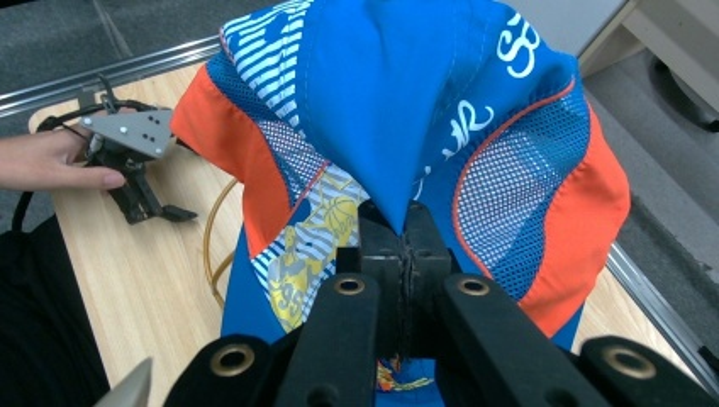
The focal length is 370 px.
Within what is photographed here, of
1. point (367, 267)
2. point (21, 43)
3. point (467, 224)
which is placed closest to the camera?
point (367, 267)

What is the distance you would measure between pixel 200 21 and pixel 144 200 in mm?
1238

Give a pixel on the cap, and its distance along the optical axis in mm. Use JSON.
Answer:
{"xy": [399, 128], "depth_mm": 91}

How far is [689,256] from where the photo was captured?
4.119 feet

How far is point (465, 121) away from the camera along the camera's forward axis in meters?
0.10

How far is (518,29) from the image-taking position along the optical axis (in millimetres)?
96

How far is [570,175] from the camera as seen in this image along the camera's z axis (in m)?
0.12

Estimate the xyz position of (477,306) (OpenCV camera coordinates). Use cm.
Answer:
(2.1, 1.8, 6.5)

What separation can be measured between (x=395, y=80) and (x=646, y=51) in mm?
2165

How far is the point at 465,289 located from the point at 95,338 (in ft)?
1.49

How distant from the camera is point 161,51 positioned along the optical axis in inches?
50.15

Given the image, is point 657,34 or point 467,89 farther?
point 657,34

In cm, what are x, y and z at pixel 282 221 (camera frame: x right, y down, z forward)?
(-2.8, 0.7, 13.6)

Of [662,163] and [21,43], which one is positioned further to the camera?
[662,163]

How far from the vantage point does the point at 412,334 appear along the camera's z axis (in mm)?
81

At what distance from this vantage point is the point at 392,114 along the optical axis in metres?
0.09

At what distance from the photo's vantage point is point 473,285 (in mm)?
73

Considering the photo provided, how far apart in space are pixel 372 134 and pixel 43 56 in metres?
1.61
